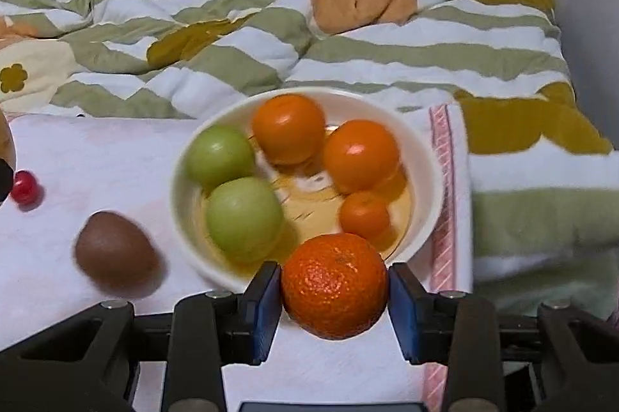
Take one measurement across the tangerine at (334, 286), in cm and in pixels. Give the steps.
Real span ≈ 3.1 cm
Edge pixels: (328, 234), (342, 339)
Apparent span = sqrt((342 - 328)^2 + (339 - 234)^2) = 106 px
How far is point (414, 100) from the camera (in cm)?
65.1
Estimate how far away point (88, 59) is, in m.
0.818
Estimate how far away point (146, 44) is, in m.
0.843
